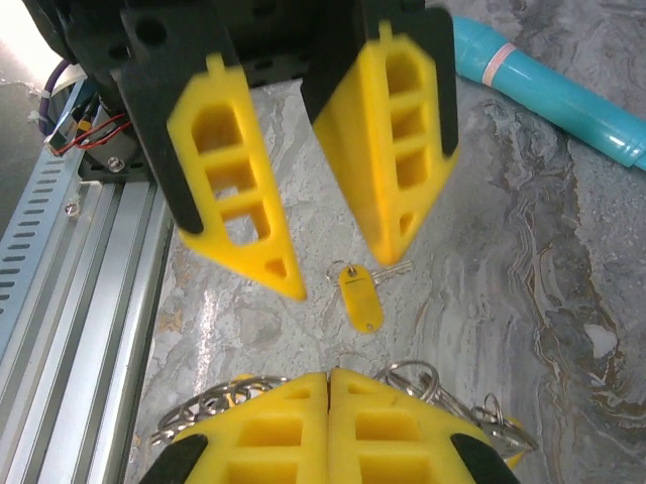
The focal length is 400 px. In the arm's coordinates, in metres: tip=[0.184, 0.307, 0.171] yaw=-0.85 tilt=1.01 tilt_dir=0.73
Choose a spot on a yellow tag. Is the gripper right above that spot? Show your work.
Yellow tag: pixel (360, 296)
Going straight down, the gripper lands at: (334, 449)
Offset right in the picture ≈ 0.021 m
Offset up in the picture ≈ 0.092 m
Picture right, in the arm's axes = (cos(yaw), sin(yaw)) = (cos(-0.85), sin(-0.85)) = (0.660, -0.751)
Picture up, in the arm's axes = (-sin(yaw), cos(yaw)) = (0.751, 0.660)
Move = offset right × picture right + offset up × picture up = 0.021 × (0.660, -0.751) + 0.092 × (0.751, 0.660) = (0.083, 0.045) m
Target = tip + move = (0.184, 0.307) + (0.083, 0.045) = (0.267, 0.352) m
Length of the move = √(0.083² + 0.045²) = 0.094 m
Lined up (within 0.02 m)? 0.094 ≥ 0.02, so no
